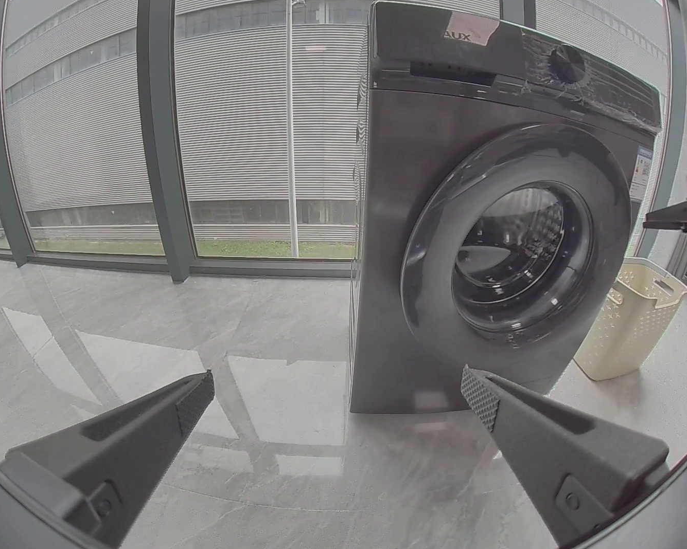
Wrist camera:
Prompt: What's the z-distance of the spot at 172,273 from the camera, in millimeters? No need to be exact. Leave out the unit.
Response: 1130

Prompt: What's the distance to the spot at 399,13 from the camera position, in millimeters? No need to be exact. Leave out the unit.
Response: 235

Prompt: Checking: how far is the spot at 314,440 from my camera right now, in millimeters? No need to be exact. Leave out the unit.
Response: 605

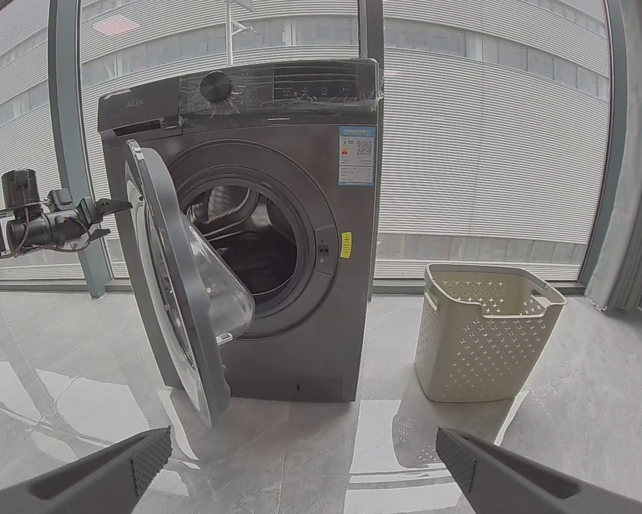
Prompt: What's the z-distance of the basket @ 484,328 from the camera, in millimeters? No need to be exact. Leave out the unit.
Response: 653

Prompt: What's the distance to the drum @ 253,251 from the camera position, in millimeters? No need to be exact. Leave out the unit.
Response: 731

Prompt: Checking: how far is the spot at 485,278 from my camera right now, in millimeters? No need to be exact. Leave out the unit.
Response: 864

